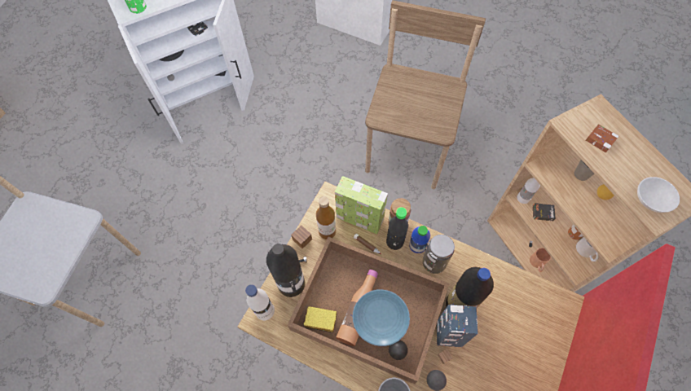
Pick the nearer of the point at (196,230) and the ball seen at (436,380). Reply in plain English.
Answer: Of the point at (196,230) and the ball seen at (436,380), the camera is closer to the ball seen at (436,380).
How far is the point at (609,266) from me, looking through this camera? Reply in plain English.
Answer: Seen from the camera, the point at (609,266) lies at a depth of 1.80 m.
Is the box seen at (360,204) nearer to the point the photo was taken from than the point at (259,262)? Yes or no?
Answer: Yes.
